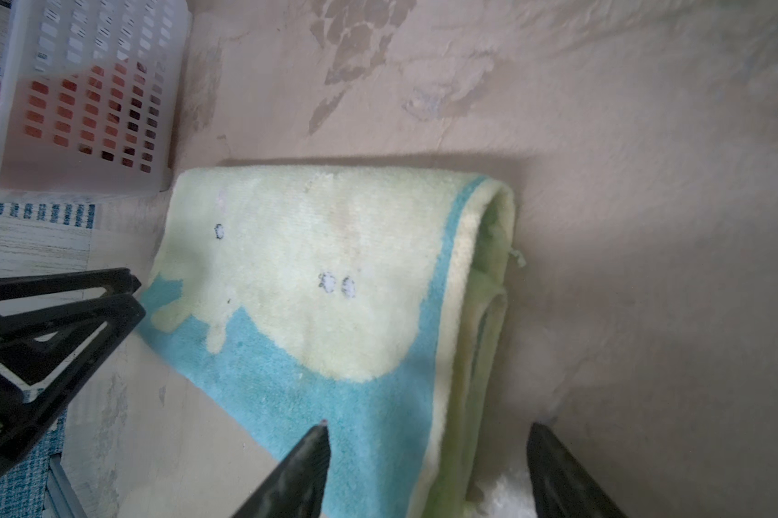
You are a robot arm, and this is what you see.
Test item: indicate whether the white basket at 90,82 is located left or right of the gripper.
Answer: Looks like left.
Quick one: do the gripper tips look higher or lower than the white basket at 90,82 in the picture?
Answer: The gripper tips are lower in the picture.
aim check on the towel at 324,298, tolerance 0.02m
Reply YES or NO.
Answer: NO
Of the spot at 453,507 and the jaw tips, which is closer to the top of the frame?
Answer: The jaw tips are closer to the top edge than the spot at 453,507.
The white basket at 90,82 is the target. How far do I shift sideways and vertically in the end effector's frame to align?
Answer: It's 0.271m to the left and 0.102m up in the gripper's frame.
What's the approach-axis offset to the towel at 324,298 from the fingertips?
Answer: Still 0.059m.
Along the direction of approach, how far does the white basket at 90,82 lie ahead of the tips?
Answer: 0.230m more.
